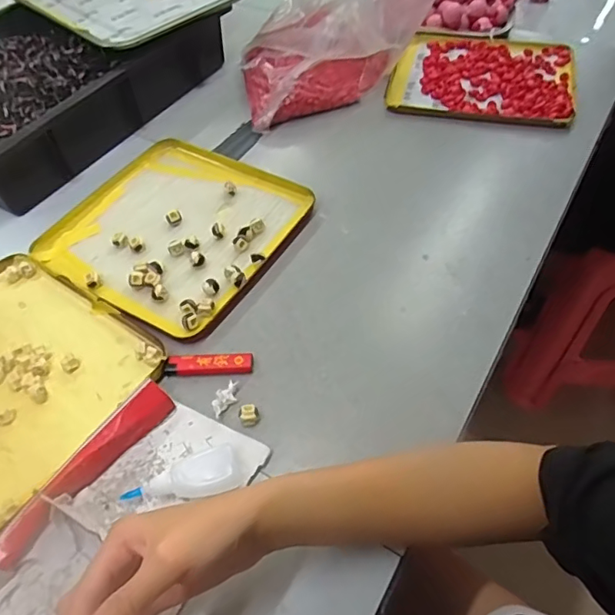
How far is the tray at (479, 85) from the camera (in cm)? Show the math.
Opposite edges: (391, 73), (575, 87)
Actual size ≈ 25.5 cm
Size in the image = sqrt((575 - 391)^2 + (87 - 73)^2) = 185 px
Focal length ≈ 520 px
Depth = focal length * actual size / size in the image = 520 * 25.5 / 185 = 71.7 cm
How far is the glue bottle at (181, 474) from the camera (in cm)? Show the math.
Opposite edges: (120, 500), (237, 457)
Actual size ≈ 9.7 cm
Size in the image = sqrt((237 - 120)^2 + (500 - 457)^2) = 125 px
Depth = focal length * actual size / size in the image = 520 * 9.7 / 125 = 40.4 cm
